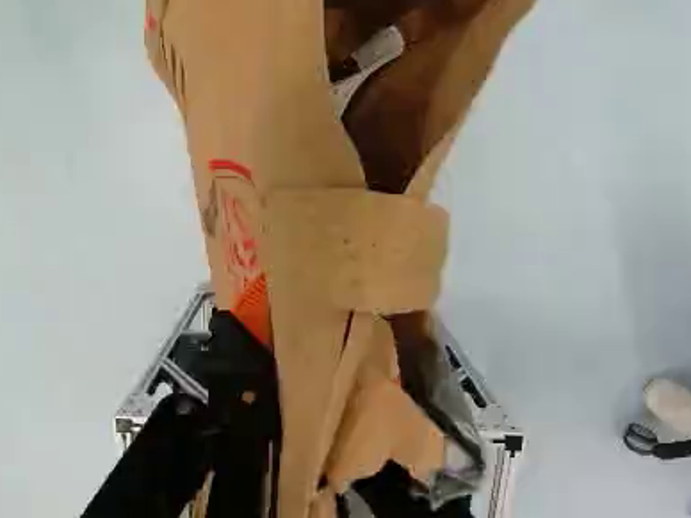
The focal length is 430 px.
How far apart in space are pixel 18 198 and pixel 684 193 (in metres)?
1.696

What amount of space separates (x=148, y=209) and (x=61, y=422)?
0.729 meters

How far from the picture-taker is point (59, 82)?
913mm

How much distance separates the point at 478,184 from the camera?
1097 mm

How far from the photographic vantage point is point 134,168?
3.264 feet

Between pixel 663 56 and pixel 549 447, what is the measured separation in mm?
1061

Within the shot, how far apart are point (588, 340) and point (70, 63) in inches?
59.72

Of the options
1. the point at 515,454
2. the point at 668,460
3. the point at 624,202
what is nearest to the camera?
the point at 515,454

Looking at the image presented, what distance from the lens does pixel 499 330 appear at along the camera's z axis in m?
1.225

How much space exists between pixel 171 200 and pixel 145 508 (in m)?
1.035

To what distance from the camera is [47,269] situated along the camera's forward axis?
1.048m

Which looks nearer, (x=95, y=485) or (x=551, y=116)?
(x=551, y=116)

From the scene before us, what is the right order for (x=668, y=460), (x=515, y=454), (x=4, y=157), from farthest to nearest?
1. (x=668, y=460)
2. (x=4, y=157)
3. (x=515, y=454)

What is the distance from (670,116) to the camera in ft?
3.616

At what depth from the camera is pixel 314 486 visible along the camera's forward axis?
4.14 inches

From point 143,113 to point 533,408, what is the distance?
4.320 ft

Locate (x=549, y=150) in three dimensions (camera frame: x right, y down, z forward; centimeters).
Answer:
(48.4, -26.6, 109.2)

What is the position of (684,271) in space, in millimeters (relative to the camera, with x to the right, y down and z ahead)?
(860, 26, 1234)

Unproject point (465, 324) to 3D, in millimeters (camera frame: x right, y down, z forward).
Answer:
(311, 171, 1210)

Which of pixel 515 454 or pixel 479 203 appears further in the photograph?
pixel 479 203

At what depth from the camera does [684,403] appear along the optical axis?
128.8 cm

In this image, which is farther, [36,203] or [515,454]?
[36,203]

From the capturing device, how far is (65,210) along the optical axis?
39.67 inches
